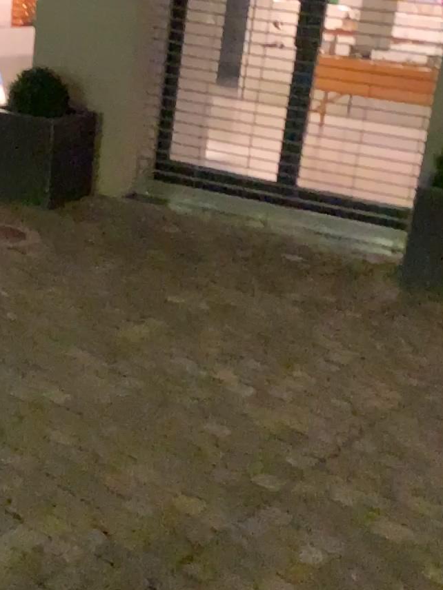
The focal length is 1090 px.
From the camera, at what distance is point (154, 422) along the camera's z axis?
3.47m

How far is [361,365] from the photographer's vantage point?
4.19 m

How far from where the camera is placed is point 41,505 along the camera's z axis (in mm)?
2875

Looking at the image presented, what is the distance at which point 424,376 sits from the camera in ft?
13.7

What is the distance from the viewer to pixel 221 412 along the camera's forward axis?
3.61 metres

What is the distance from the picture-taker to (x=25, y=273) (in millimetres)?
4681

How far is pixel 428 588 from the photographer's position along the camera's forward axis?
2.71 metres
